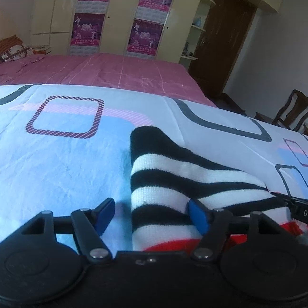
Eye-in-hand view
Input: Give me the range from the camera to the pink bed at <121, 68>.
Output: 1.18 meters.
Input: Give me the range from the camera to the patterned bedspread at <61, 154>.
Output: 0.19 meters.
Input: Give me the range from the camera to the wooden chair at <293, 109>.
Output: 1.67 meters.
Input: Give me the range from the camera to pixel <99, 20>.
Output: 1.62 meters.
